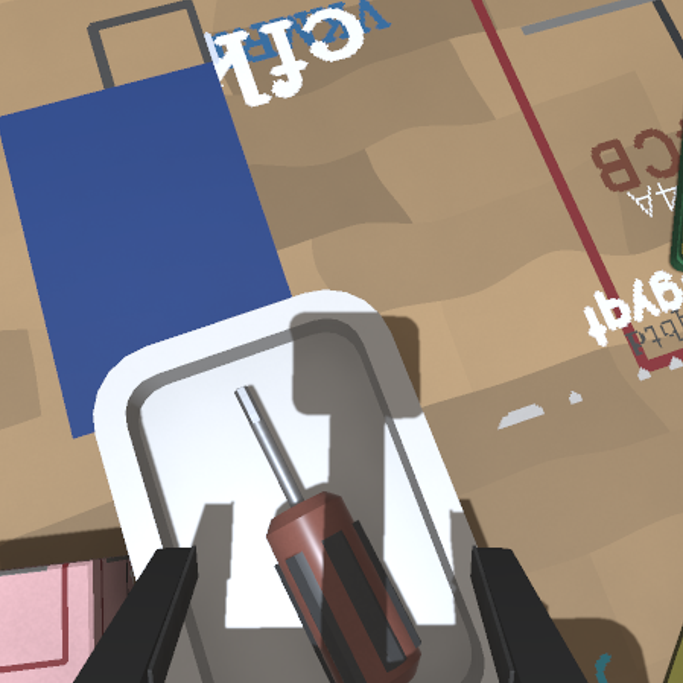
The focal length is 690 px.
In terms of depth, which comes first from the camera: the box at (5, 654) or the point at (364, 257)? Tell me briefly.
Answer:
The box at (5, 654) is nearer.
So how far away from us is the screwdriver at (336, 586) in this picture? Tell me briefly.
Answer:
It's roughly 0.16 metres from the lens.
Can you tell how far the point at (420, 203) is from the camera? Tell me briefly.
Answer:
Roughly 0.21 metres from the viewpoint.
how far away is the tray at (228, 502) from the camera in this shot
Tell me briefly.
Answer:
Looks like 0.18 metres.
